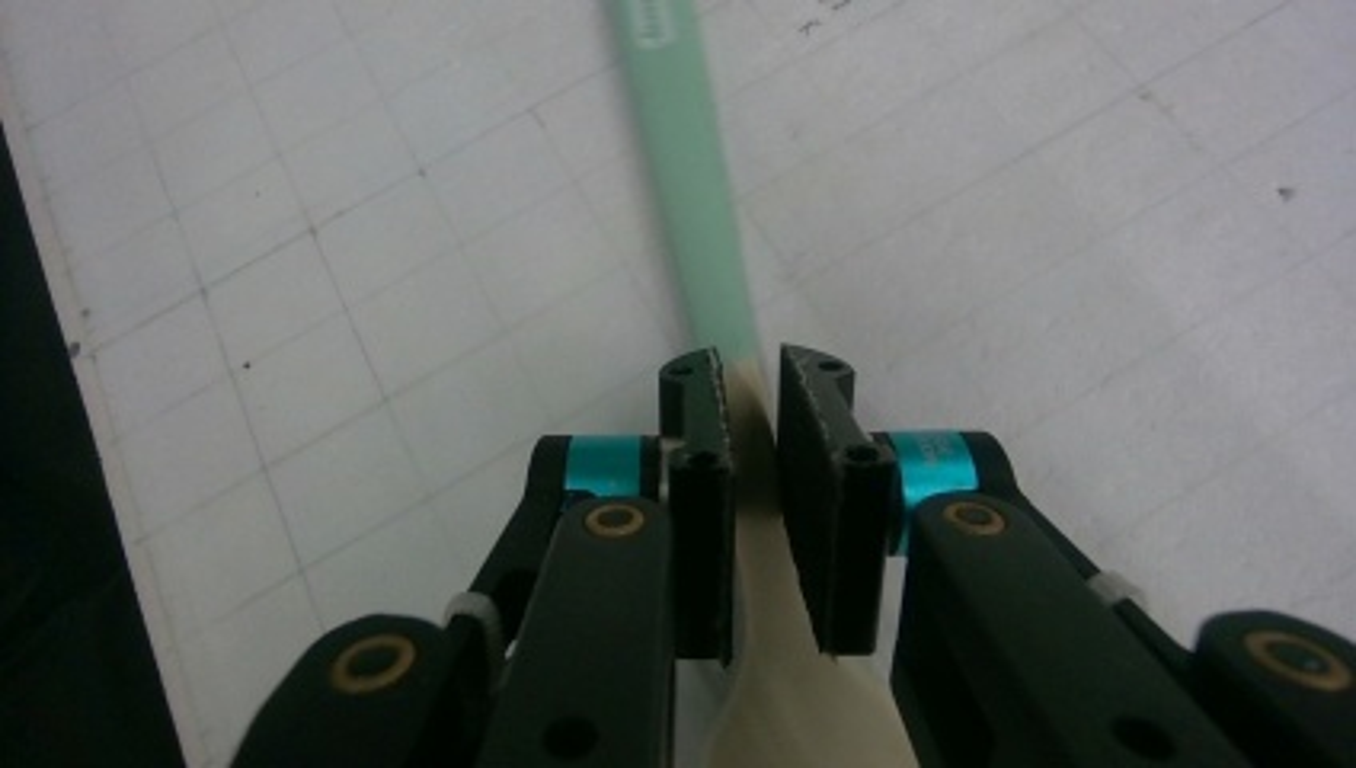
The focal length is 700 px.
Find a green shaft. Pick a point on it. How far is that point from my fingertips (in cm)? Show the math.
Where the fingertips would meet: at (732, 423), depth: about 11.2 cm
Green shaft: at (695, 206), depth: about 12.5 cm
Forward = object depth - fingertip depth = 12.5 - 11.2 = 1.3 cm
Right of the fingertips: about -0.6 cm
Down from the fingertips: about -3.8 cm
Total distance = sqrt(forward^2 + right^2 + down^2) = sqrt(1.3^2 + (-0.6)^2 + (-3.8)^2) = 4.1 cm
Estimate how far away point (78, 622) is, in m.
0.12
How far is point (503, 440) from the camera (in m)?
0.12
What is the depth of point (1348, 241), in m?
0.11
